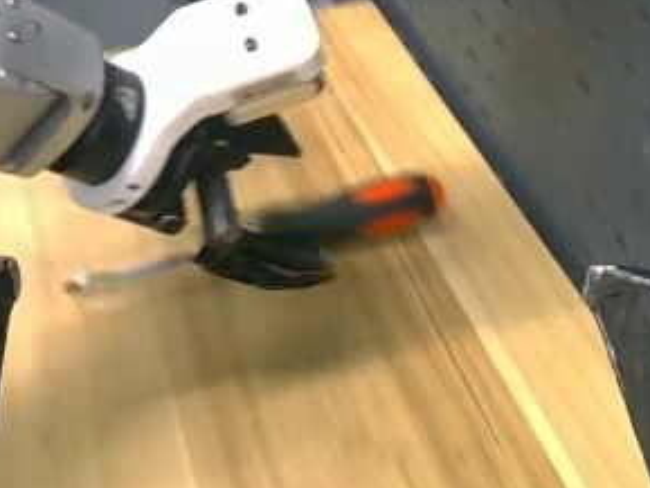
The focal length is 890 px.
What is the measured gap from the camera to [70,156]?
0.325 meters

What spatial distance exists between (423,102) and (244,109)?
0.641 feet

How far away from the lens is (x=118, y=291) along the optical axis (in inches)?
15.70

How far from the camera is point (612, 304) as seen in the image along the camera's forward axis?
0.107m

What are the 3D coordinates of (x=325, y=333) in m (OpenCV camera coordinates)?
(-0.001, 0.038, 0.383)

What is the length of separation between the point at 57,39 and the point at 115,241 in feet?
0.440

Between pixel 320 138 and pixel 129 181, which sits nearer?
pixel 129 181

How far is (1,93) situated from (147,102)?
6.0 cm

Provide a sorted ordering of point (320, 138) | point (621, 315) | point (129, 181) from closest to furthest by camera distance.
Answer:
point (621, 315) → point (129, 181) → point (320, 138)

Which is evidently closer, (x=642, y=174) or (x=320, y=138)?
(x=642, y=174)

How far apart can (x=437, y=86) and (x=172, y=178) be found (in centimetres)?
22.8

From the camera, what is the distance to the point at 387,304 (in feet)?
1.295

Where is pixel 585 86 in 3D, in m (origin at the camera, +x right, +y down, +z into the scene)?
(0.107, -0.066, 0.377)

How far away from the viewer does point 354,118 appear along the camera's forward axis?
1.612 ft

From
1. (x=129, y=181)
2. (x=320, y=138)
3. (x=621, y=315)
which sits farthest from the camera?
(x=320, y=138)

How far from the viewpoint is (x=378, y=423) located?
35.1 cm

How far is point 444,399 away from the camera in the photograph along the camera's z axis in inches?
14.16

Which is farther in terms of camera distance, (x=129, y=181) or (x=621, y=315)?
(x=129, y=181)

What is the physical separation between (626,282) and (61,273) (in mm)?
342

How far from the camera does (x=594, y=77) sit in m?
0.370

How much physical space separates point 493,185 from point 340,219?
89 millimetres

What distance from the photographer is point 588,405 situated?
0.359m

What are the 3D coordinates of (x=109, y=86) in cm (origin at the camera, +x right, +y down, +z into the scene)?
(-8.1, -5.9, 32.4)
